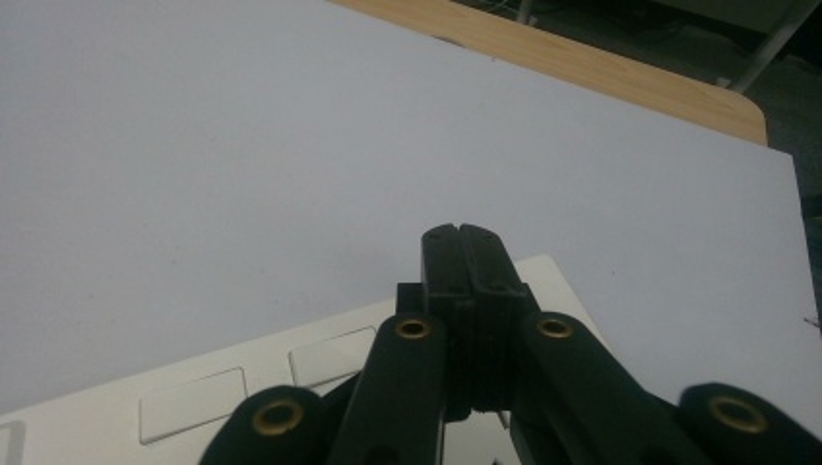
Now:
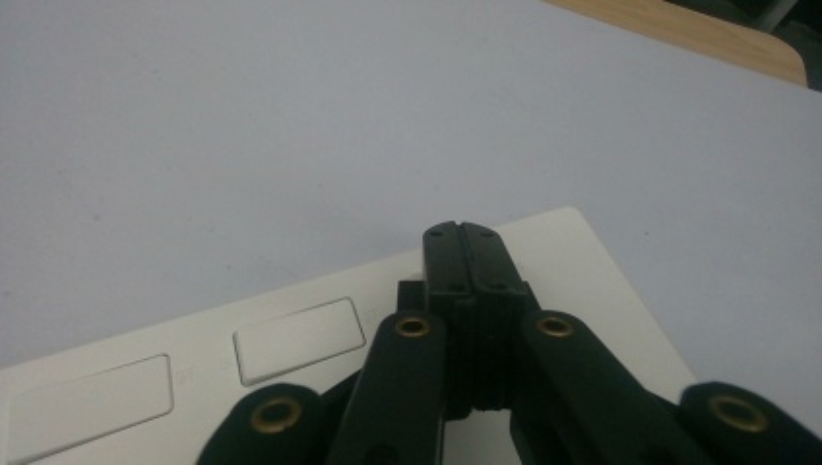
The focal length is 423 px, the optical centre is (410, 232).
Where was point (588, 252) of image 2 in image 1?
[557, 291]
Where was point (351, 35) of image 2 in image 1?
[369, 103]
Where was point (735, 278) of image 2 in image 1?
[686, 310]
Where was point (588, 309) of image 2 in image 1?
hidden
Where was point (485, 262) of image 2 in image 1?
on the gripper
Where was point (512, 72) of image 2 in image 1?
[504, 134]
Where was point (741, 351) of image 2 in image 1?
[686, 371]
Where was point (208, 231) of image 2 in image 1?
[257, 272]
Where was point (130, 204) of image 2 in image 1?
[196, 250]
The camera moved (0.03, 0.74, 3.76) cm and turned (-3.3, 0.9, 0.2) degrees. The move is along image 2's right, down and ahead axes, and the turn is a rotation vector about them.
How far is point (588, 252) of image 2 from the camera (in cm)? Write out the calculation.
Same point in image 1: (557, 291)
Lens distortion: small
Without the rotation = (557, 291) rotated by (3.3, -0.9, -0.2) degrees = (549, 266)
Disparity in x = 549 - 588 = -39 px
Pixels from centre = 549 - 410 = 139 px
Depth = (focal length * move right - pixels from centre * move ahead) / disparity = (423 * 0.03 - 139 * 3.76) / (-39) = (12.69 - 522.64) / (-39) = -509.95 / (-39) = 13.1 cm
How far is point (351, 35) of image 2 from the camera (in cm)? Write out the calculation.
Same point in image 1: (369, 103)
Lens distortion: small
Without the rotation = (369, 103) rotated by (3.3, -0.9, -0.2) degrees = (361, 76)
Disparity in y = 76 - 35 = 41 px
Pixels from centre = 76 - 232 = -156 px
Depth = (focal length * move down - pixels from centre * move ahead) / disparity = (423 * 0.74 - (-156) * 3.76) / 41 = (313.02 - (-586.56)) / 41 = 899.58 / 41 = 21.9 cm
